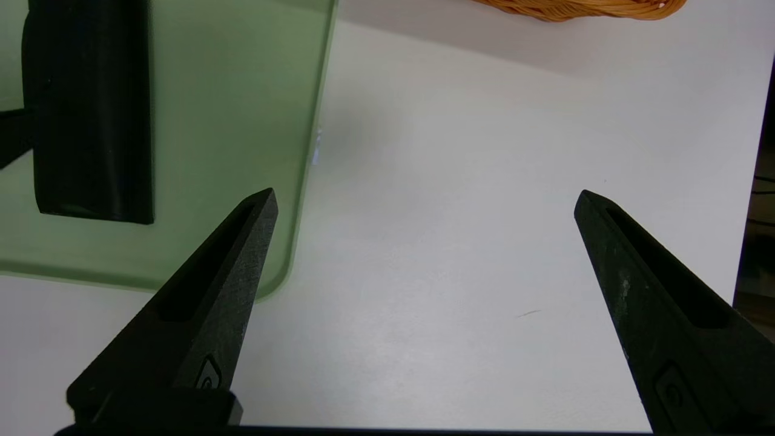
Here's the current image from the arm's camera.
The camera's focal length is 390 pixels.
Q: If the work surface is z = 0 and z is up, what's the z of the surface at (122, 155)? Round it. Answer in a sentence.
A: It's 3 cm up.
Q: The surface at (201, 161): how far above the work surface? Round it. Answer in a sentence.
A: It's 0 cm up.
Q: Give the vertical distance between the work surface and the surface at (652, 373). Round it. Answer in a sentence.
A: Its height is 24 cm.
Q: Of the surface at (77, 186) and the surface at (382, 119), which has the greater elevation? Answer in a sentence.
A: It's the surface at (77, 186).
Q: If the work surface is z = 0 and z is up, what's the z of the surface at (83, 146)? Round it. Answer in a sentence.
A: Its height is 3 cm.
